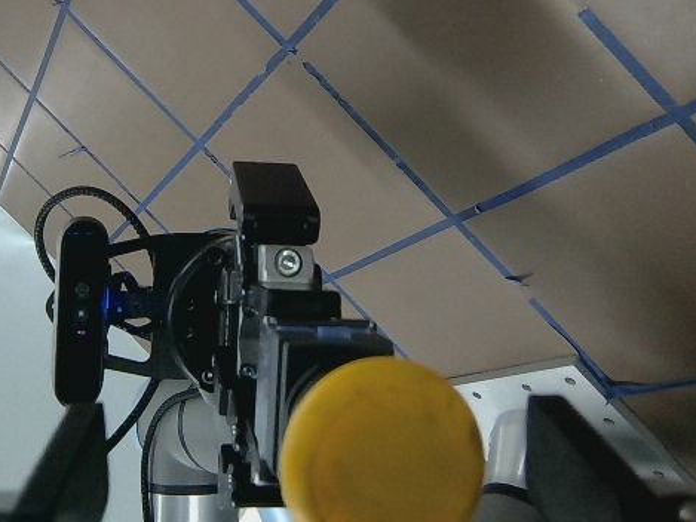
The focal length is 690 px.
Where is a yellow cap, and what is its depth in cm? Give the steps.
Position in the image: (382, 447)
Edge pixels: (284, 439), (480, 439)
Apparent size = 480 − 284 = 196 px
Physical size ≈ 4.2 cm
Distance from the camera = focal length × physical size / apparent size = 690 × 4.2 / 196 = 14.8 cm
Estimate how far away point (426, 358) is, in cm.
87.1
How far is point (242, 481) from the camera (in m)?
0.231
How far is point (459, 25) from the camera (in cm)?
55.4
